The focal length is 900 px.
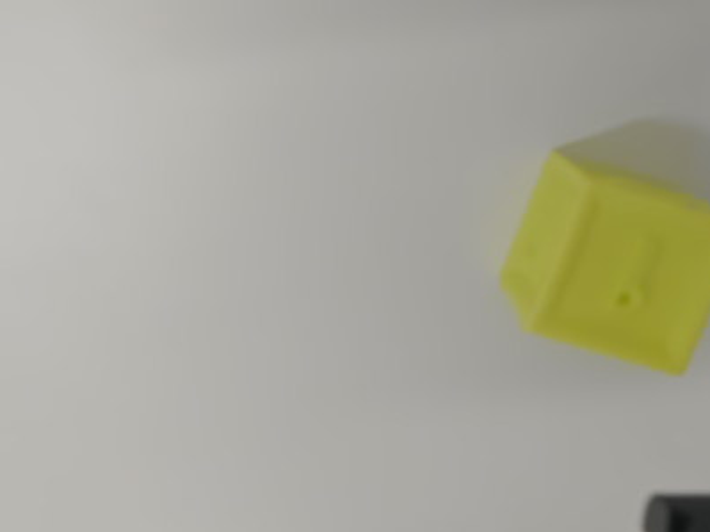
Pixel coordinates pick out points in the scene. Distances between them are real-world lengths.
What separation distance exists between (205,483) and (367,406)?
0.075 metres

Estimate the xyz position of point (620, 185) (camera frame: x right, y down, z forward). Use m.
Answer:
(0.083, -0.025, 0.291)

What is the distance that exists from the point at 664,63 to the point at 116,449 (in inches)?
10.00

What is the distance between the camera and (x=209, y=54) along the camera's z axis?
31.7 centimetres

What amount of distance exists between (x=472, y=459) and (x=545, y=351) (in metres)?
0.054

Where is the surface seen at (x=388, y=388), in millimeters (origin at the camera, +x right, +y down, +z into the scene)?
(13, 49, 359)

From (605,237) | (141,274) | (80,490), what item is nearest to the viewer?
(605,237)

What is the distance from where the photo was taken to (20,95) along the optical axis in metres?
0.319

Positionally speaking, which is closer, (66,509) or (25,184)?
(25,184)

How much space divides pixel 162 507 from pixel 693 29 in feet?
0.893

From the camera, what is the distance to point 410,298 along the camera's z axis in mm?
347

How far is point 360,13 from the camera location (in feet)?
1.032

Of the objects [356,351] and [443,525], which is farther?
[443,525]

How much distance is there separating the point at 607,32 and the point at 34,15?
0.199 m

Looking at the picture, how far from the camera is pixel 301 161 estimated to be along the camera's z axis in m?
0.330

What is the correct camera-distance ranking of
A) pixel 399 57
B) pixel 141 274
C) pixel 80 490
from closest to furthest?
pixel 399 57
pixel 141 274
pixel 80 490

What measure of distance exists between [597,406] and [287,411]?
12.2 centimetres

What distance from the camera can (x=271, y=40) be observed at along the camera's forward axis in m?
0.316

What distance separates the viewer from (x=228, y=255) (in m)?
0.340

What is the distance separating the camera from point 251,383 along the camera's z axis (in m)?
0.356

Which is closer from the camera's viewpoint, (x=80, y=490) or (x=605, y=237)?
(x=605, y=237)

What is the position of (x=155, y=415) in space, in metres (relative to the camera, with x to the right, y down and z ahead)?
(-0.080, 0.060, 0.359)

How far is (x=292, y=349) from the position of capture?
1.156 ft
